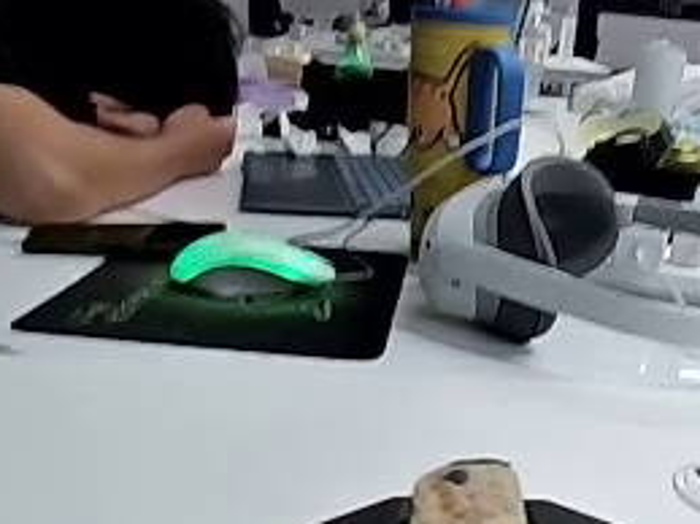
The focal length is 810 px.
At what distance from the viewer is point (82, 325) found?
58.4 centimetres

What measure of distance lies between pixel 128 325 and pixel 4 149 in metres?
0.31

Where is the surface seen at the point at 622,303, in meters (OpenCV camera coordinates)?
(0.171, 0.024, 0.508)

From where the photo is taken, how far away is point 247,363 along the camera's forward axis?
52.8 cm

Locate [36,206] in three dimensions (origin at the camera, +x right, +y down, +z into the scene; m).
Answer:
(-0.280, -0.042, 0.825)

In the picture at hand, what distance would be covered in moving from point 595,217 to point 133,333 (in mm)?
367

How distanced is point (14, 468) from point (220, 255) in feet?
0.97

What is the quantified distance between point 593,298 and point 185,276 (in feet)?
1.03

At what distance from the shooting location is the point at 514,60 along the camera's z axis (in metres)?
0.70

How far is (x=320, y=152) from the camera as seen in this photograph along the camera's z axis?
1240 millimetres

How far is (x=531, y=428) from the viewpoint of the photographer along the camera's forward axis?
1.457ft

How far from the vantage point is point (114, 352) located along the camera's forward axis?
21.02 inches

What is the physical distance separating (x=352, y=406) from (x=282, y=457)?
7.2 centimetres

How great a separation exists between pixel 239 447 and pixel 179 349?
0.14 meters

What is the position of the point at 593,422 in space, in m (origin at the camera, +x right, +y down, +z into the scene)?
(0.139, 0.089, 0.453)

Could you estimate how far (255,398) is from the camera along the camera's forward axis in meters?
0.48

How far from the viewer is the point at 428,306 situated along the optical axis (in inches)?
25.93

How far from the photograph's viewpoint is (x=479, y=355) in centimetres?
55.4
